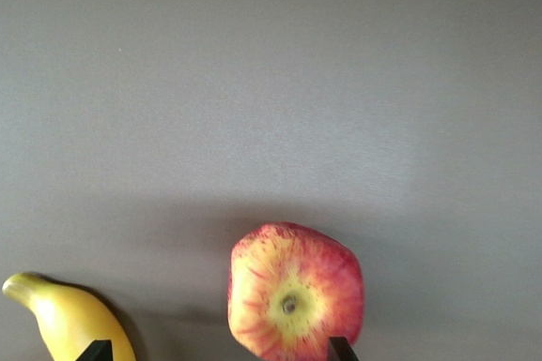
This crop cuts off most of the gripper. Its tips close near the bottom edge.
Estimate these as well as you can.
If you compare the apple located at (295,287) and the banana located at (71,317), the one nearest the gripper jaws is the apple.
